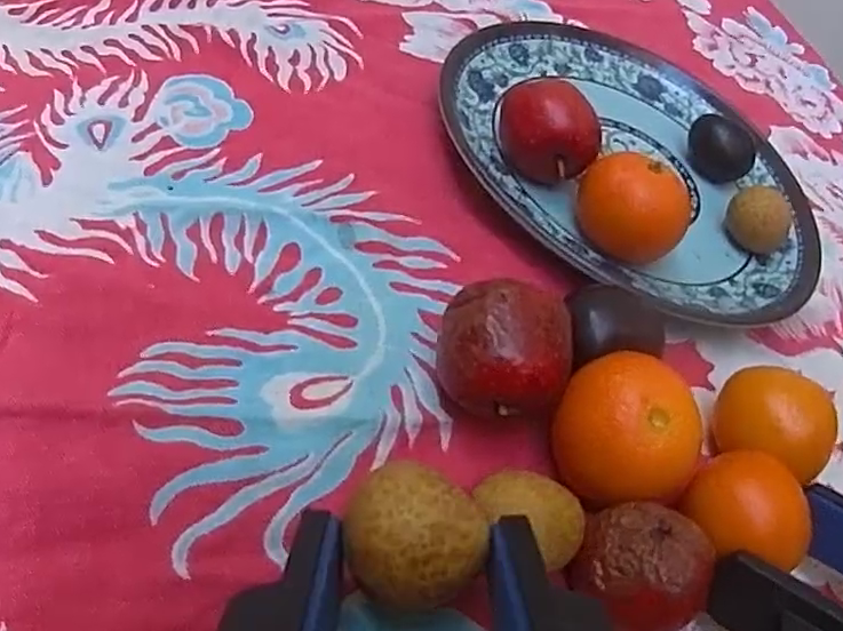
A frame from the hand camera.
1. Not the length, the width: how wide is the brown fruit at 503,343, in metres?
0.029 m
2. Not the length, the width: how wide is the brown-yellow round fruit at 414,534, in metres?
0.024 m
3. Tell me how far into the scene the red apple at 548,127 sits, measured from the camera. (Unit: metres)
0.193 m
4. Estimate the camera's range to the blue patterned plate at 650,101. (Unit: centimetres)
26.2 cm
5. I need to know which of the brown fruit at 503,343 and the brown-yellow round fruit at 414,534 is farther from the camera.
the brown fruit
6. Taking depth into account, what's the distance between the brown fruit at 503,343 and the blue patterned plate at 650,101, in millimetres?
174 mm
